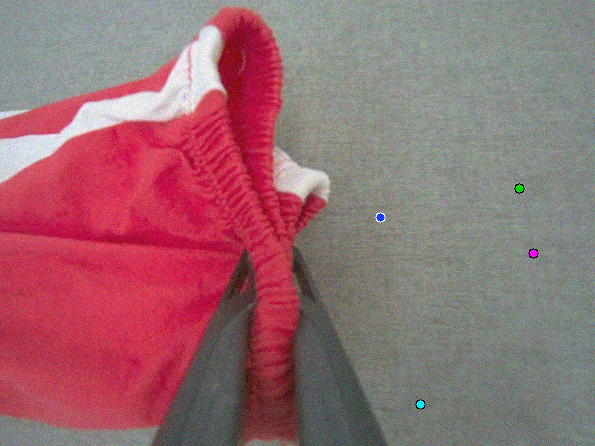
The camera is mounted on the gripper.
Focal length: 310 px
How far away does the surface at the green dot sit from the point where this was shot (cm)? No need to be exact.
13 cm

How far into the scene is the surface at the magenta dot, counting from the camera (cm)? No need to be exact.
12 cm

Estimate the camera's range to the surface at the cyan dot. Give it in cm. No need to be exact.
11 cm

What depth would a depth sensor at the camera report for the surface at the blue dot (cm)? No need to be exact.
13 cm

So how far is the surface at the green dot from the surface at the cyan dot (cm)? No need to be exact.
9 cm

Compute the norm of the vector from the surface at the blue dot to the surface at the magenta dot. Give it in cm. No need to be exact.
6 cm

